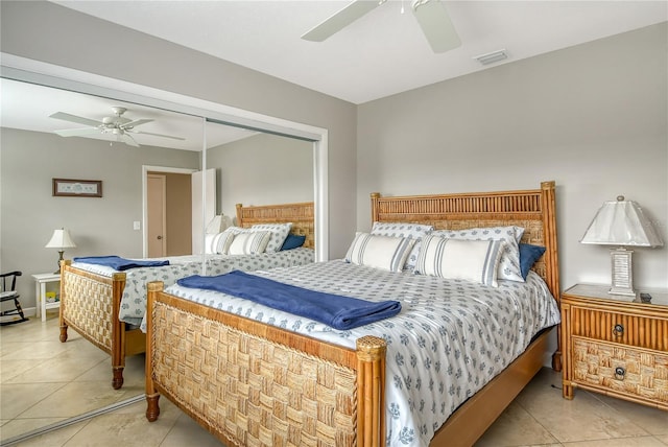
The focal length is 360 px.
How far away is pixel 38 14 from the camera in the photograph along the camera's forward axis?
2.01 meters

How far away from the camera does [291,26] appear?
7.89ft

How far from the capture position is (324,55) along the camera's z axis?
9.28ft

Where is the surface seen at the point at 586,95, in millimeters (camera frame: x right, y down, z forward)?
(1861, -944, 2678)

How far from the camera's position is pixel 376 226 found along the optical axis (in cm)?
355

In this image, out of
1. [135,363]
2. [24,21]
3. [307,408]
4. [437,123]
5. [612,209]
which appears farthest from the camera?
[437,123]

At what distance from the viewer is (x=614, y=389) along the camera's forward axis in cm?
219

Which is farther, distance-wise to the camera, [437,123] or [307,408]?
[437,123]

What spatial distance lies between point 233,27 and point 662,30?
9.29 feet

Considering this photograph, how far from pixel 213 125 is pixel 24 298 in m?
1.67

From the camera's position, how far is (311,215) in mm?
3658

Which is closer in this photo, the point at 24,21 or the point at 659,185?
the point at 24,21

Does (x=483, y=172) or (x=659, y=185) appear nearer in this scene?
(x=659, y=185)

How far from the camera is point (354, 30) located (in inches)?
96.5

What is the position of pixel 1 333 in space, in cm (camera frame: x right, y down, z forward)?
(-196, 65, 214)

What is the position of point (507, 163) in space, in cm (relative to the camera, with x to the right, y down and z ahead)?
(146, -50, 305)

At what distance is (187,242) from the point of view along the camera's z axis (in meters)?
2.85

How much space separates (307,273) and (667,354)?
2216 millimetres

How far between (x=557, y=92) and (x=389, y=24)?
145 cm

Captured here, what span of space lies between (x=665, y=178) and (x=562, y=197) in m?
0.59

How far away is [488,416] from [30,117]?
2987 mm

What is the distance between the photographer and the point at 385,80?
3385 mm

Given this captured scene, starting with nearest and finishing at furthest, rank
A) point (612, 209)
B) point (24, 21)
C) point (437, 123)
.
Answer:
point (24, 21), point (612, 209), point (437, 123)
